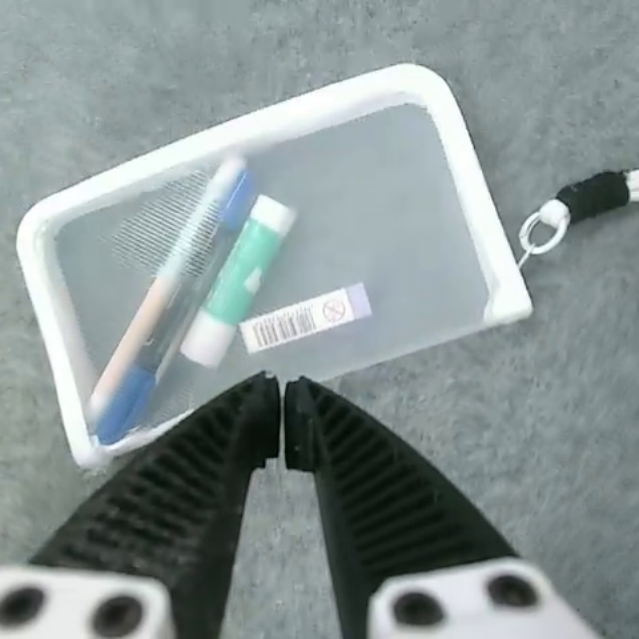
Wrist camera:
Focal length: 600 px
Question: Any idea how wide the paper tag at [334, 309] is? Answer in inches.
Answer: 0.6 in.

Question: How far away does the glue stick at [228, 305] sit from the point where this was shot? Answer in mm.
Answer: 280 mm.

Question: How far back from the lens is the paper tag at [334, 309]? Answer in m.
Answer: 0.283 m.

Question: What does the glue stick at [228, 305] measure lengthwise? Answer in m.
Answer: 0.083 m.

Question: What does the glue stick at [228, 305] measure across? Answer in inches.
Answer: 0.7 in.

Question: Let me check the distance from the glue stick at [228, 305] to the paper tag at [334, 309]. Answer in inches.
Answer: 1.9 in.

